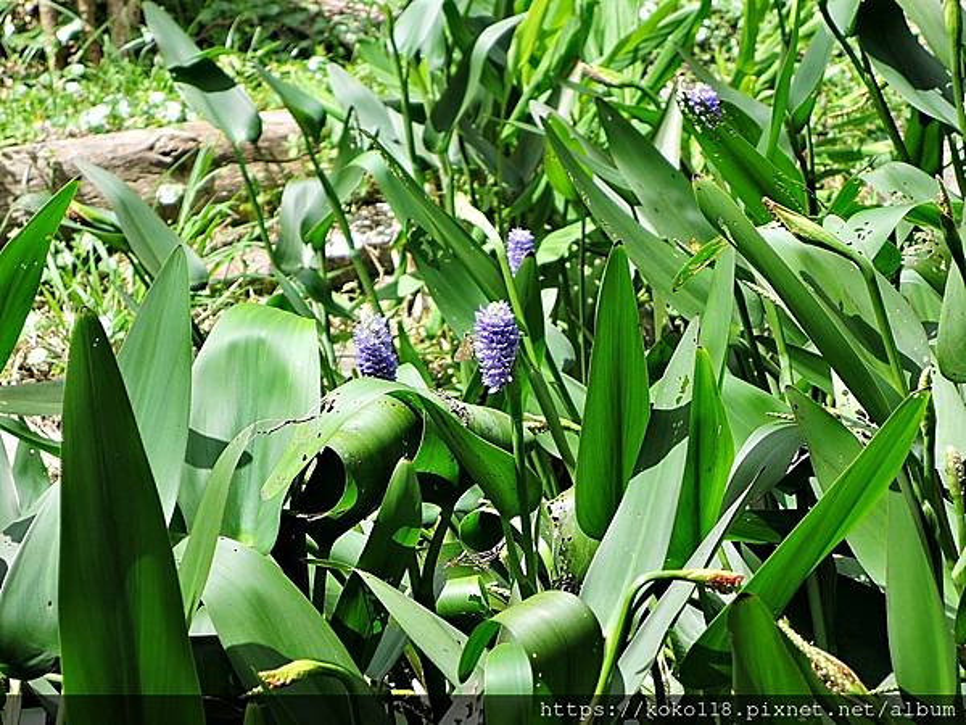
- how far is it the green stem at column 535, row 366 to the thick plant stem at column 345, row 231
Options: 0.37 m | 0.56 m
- 0.56 m
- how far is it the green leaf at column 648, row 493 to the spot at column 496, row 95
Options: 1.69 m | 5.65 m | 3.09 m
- 1.69 m
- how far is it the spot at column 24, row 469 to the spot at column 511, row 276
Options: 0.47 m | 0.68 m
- 0.47 m
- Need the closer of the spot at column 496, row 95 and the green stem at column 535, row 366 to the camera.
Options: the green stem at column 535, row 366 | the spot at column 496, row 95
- the green stem at column 535, row 366
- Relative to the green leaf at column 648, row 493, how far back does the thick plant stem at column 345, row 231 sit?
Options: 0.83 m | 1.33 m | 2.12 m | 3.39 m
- 0.83 m
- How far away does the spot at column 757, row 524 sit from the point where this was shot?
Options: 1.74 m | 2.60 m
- 1.74 m
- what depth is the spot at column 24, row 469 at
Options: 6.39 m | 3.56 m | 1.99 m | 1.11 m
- 1.99 m
